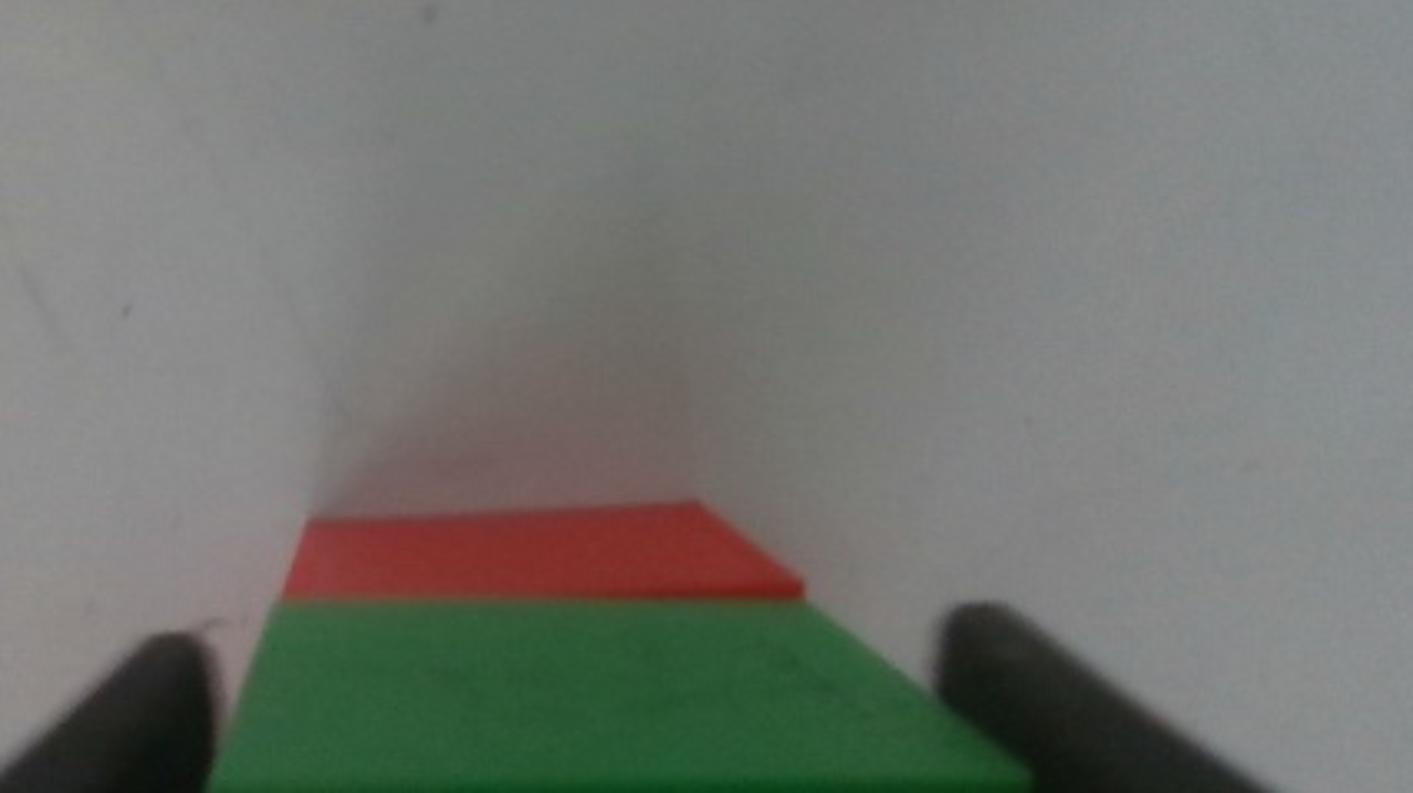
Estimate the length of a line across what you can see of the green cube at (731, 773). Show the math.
Physical size ≈ 5.3 cm
Edges: (213, 773), (1023, 773)
Size in pixels = 1023 − 213 = 810 px
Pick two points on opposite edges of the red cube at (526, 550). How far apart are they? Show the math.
Physical size ≈ 5.5 cm
Edges: (300, 550), (764, 550)
Size in pixels = 764 − 300 = 464 px
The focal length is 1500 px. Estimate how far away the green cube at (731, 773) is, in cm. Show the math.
Distance = focal length × physical size ÷ size in pixels = 1500 × 5.3 ÷ 810 = 9.8 cm
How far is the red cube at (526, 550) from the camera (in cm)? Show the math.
Distance = focal length × physical size ÷ size in pixels = 1500 × 5.5 ÷ 464 = 17.8 cm
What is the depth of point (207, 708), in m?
0.108
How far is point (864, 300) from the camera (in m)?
0.186
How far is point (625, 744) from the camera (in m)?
0.101
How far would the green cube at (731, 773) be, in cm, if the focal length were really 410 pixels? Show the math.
Distance = focal length × physical size ÷ size in pixels = 410 × 5.3 ÷ 810 = 2.7 cm
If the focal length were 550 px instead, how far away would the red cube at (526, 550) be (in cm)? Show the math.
Distance = focal length × physical size ÷ size in pixels = 550 × 5.5 ÷ 464 = 6.5 cm
